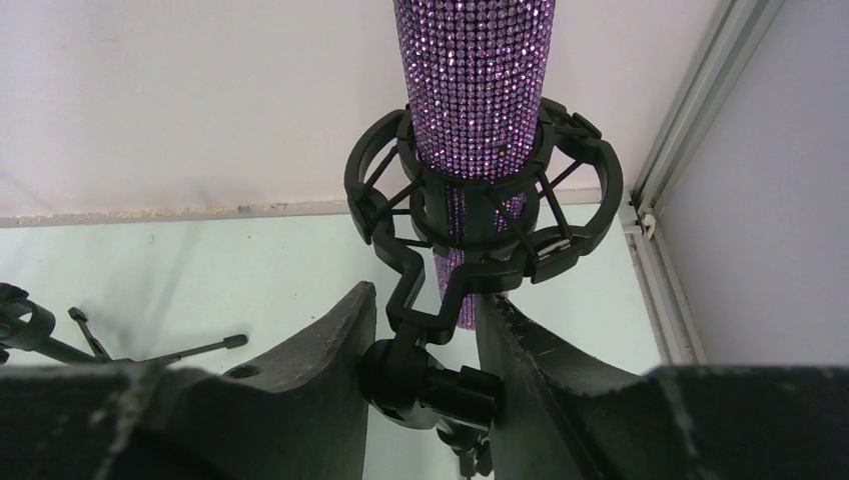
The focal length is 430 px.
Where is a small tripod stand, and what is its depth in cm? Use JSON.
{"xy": [25, 334], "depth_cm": 27.5}
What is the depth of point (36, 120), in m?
0.457
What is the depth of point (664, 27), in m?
0.373
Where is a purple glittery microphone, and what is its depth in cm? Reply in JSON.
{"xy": [473, 42], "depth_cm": 10.1}
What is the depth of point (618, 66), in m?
0.405
